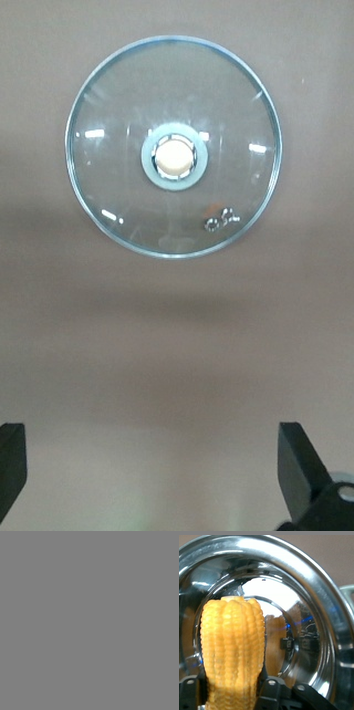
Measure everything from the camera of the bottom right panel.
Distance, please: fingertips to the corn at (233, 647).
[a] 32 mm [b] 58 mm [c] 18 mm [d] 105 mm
b
